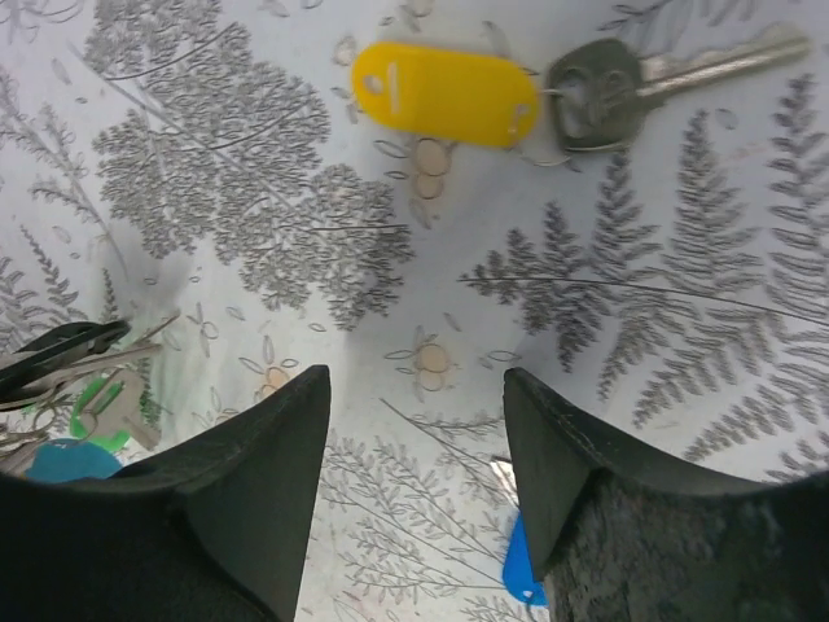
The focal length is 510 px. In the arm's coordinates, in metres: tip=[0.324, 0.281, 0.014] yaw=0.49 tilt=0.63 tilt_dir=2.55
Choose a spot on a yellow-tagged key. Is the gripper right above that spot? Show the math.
Yellow-tagged key: pixel (447, 93)
Going straight down, the gripper lands at: (428, 365)
Offset right in the picture ≈ 0.009 m
Offset up in the picture ≈ 0.077 m
Picture right, in the arm's axes = (cos(yaw), sin(yaw)) = (cos(0.49), sin(0.49)) = (0.882, 0.471)
Picture up, in the arm's axes = (-sin(yaw), cos(yaw)) = (-0.471, 0.882)
Move = offset right × picture right + offset up × picture up = 0.009 × (0.882, 0.471) + 0.077 × (-0.471, 0.882) = (-0.028, 0.072) m
Goal = tip + move = (0.324, 0.281) + (-0.028, 0.072) = (0.296, 0.353) m
Distance to move = √((-0.028)² + 0.072²) = 0.077 m
Lined up (within 0.02 m)? 0.077 ≥ 0.02, so no
